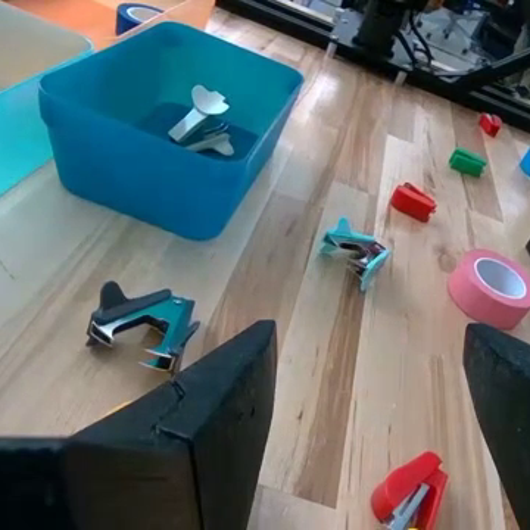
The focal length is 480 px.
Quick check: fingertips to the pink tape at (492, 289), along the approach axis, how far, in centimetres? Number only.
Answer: 22.1
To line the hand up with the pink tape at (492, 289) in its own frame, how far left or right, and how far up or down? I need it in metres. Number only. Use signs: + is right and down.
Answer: (0.106, 0.075)
